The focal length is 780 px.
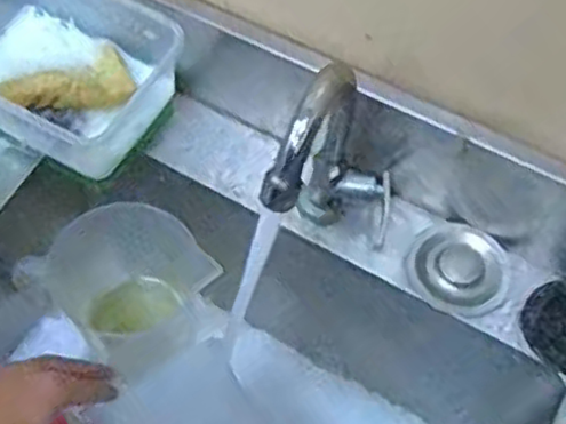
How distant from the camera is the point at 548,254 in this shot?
721 mm

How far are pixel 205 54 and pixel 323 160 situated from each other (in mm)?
181

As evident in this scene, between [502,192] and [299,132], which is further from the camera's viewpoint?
[502,192]

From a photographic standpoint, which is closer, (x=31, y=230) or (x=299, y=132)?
(x=299, y=132)

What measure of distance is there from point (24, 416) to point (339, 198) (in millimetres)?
340

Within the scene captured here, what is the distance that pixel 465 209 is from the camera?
73.1 cm

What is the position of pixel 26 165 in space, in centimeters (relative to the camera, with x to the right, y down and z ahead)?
(-24.9, -4.6, 73.5)

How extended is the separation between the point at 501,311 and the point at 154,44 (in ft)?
1.24

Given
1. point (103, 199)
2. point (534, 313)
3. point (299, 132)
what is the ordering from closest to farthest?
point (299, 132) < point (534, 313) < point (103, 199)

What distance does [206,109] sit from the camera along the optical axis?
30.44 inches

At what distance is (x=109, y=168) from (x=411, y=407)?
421 millimetres

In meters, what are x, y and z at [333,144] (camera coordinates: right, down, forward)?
(0.041, -0.058, 0.691)

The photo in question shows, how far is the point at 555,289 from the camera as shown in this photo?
2.271ft

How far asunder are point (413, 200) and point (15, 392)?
1.272ft

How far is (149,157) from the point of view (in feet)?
2.54

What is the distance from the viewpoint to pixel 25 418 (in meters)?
0.51

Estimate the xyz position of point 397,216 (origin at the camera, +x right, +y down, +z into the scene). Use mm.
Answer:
(98, 4, 719)

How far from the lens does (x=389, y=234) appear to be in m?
0.72

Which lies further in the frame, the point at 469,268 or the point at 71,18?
the point at 71,18

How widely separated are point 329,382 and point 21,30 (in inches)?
20.22

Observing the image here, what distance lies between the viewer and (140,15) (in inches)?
28.12

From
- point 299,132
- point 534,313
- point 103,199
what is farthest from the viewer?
point 103,199

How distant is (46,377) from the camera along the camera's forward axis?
528 millimetres
